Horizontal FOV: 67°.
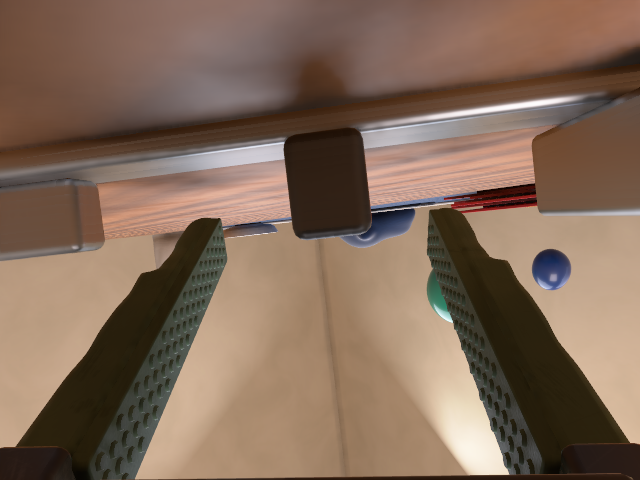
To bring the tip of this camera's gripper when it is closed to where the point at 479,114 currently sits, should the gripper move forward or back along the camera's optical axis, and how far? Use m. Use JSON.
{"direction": "back", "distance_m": 0.093}

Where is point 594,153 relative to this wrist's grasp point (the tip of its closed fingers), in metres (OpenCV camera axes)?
(0.043, -0.012, -0.090)

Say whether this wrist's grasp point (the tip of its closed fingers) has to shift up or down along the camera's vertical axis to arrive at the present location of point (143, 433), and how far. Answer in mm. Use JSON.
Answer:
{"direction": "down", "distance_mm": 41}

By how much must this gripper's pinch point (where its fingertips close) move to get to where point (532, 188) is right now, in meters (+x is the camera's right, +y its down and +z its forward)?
(0.282, -0.067, 0.476)

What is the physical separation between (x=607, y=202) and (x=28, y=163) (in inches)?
3.74

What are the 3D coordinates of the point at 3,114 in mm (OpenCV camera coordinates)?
(-41, -16, 62)

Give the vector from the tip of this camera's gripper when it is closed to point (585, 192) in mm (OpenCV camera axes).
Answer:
(44, -6, -85)

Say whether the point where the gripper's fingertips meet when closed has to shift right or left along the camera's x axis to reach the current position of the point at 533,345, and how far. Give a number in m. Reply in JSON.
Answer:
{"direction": "right", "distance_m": 0.040}

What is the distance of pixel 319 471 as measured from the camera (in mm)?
3474

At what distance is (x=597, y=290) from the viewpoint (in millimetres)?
2084

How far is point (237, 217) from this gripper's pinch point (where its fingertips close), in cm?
51.8

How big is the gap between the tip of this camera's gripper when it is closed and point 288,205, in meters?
0.29

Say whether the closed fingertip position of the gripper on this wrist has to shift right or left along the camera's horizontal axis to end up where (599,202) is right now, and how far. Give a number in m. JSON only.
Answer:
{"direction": "right", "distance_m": 0.044}

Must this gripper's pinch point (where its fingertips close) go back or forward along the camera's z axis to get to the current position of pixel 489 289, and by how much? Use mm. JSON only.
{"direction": "back", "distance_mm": 54}

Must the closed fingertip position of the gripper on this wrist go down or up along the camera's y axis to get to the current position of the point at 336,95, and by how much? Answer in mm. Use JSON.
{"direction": "up", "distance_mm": 20}

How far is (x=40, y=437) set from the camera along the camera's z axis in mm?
81

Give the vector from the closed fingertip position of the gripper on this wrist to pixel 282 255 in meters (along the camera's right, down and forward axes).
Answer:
(-0.263, 0.110, 3.184)

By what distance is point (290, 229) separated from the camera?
3404 millimetres
